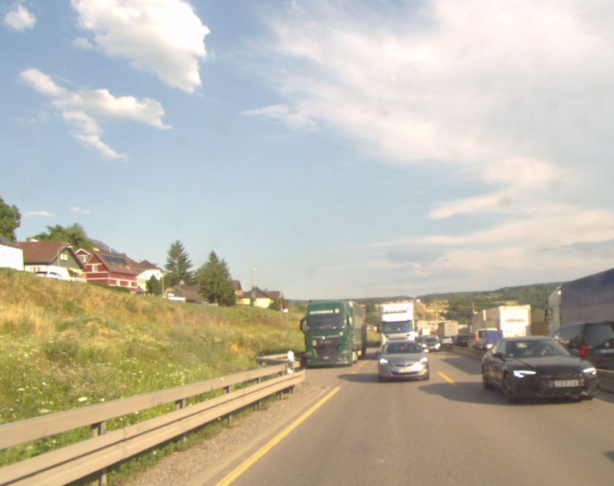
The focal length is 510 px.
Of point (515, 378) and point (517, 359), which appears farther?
point (517, 359)

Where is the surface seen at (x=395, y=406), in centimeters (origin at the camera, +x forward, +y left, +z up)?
(1154, -211, -383)

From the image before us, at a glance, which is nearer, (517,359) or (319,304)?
(517,359)

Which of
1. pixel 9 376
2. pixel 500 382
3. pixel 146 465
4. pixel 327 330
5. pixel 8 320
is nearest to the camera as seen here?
pixel 146 465

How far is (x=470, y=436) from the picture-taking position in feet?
24.9

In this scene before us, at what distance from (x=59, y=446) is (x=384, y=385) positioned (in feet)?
43.7

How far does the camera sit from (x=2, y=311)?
29.5 meters

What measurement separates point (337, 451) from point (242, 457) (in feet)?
4.43

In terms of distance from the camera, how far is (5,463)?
4056 mm

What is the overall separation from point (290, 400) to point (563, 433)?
7.53 meters

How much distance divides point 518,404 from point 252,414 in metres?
6.03

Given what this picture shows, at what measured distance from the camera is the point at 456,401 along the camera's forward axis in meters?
11.8

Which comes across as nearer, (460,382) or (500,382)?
(500,382)

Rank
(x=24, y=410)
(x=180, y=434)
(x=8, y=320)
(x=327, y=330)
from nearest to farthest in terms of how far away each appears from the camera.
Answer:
1. (x=180, y=434)
2. (x=24, y=410)
3. (x=327, y=330)
4. (x=8, y=320)

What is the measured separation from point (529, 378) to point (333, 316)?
721 inches

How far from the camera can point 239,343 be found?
3748 centimetres

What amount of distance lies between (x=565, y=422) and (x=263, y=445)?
5296 millimetres

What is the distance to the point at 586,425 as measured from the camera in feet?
25.5

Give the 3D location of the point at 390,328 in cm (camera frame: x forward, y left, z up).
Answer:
(3606, -610, -603)

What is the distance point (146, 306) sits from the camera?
67.5 metres

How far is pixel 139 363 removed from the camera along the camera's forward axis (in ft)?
56.9

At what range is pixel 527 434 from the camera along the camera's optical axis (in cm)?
740

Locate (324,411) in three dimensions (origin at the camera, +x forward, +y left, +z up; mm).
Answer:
(11409, -427, -3844)
